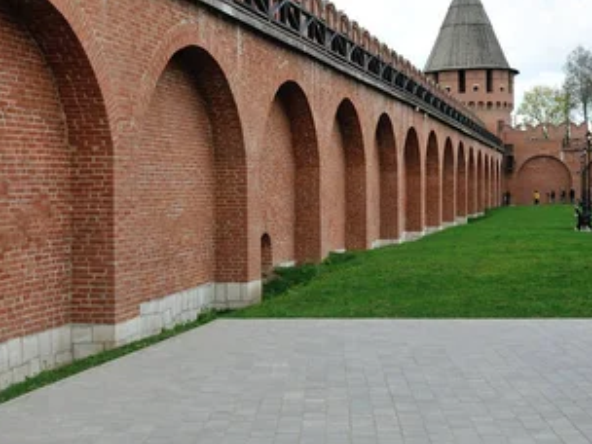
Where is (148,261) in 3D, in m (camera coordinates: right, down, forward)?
(-1.84, 0.50, 11.12)

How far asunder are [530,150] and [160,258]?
202 ft

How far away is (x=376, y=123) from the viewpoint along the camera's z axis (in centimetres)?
2373

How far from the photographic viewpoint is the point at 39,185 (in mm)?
9016

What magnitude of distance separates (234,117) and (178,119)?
127 cm

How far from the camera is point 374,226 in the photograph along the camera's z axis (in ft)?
80.1

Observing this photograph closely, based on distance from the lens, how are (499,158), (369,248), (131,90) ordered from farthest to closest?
(499,158)
(369,248)
(131,90)

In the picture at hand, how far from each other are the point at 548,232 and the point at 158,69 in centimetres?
2201

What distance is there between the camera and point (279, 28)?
15136mm

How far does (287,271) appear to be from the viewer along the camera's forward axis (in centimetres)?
1669

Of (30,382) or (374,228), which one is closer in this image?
(30,382)

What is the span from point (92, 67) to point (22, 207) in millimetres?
1585

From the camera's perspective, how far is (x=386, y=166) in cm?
2629

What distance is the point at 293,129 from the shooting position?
1799cm

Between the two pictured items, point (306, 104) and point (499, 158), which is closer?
point (306, 104)

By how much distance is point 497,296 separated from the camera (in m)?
13.6

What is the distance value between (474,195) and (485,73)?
1991cm

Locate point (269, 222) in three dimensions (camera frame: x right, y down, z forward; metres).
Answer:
(-0.50, 0.01, 16.69)

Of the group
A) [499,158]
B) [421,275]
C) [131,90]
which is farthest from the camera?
[499,158]

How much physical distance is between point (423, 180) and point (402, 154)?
3.95 m

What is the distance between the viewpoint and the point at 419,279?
630 inches

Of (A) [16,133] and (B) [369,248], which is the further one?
(B) [369,248]

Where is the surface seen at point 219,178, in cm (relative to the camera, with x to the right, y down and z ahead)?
(-120, -69, 1379)
